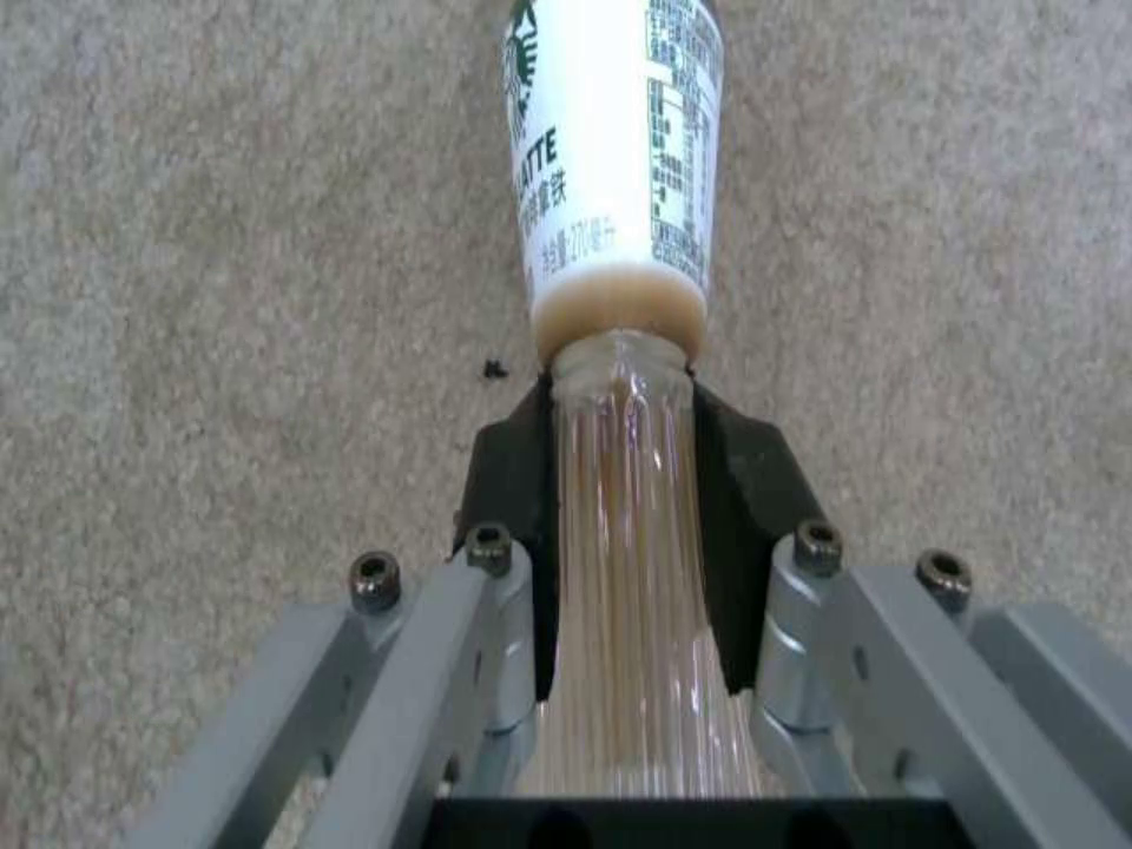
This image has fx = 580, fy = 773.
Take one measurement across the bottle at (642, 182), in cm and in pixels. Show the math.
Physical size ≈ 4.4 cm
Edge pixels: (513, 182), (715, 182)
Size in pixels = 715 − 513 = 202 px
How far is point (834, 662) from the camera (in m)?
0.078
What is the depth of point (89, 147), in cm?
16.1
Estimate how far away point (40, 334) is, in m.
0.156
